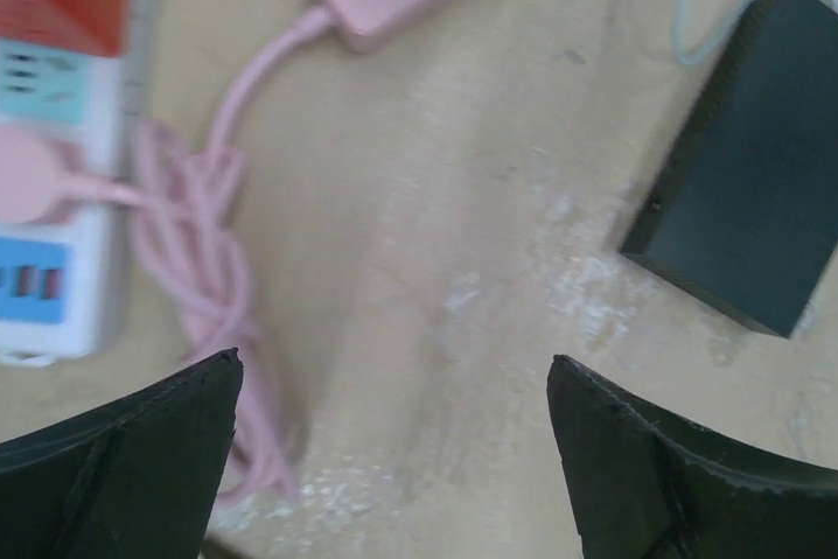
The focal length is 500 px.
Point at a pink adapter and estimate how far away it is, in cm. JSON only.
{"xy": [20, 184], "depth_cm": 18.6}
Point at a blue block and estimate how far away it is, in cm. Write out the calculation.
Position in the image: (20, 261)
Endpoints: (17, 320), (26, 240)
Size in the image = √((26 - 17)² + (320 - 240)²) = 81 px
Real size ≈ 3.3 cm
Depth = focal length · real size / size in the image = 500 · 3.3 / 81 = 20.4 cm
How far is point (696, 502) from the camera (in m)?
0.072
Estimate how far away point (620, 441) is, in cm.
9.8
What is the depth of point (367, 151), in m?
0.252
